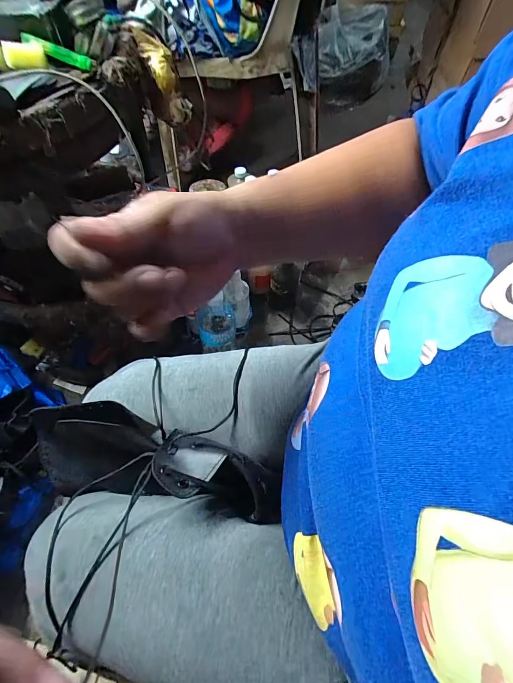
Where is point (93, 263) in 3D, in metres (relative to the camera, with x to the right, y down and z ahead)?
(-0.094, -0.045, 0.207)

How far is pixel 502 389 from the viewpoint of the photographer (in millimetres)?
119

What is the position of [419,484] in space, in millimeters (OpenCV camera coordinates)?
(59, 52, 131)

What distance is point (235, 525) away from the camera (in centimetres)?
29.8

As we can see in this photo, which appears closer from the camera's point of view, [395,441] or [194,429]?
[395,441]

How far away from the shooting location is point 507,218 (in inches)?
5.58

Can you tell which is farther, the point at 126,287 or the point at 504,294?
the point at 126,287

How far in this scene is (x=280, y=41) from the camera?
773 millimetres

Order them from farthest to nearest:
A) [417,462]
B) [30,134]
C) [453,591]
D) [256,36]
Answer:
[256,36] > [30,134] > [417,462] > [453,591]

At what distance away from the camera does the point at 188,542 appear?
11.00 inches

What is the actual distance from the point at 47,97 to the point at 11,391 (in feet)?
1.626

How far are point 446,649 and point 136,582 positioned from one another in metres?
0.223

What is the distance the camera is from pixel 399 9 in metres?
1.432

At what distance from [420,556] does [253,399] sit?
0.733 ft

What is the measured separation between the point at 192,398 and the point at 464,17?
3.632ft

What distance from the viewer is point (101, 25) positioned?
1.398 feet

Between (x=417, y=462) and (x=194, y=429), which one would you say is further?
(x=194, y=429)

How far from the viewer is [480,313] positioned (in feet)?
0.439

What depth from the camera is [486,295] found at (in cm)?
13.5

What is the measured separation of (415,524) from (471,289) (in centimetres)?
9.0

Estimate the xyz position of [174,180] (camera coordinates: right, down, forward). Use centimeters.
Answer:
(-23.6, -46.4, 103.6)

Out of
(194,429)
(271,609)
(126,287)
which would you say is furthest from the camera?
(194,429)

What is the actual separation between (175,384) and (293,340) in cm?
56.5
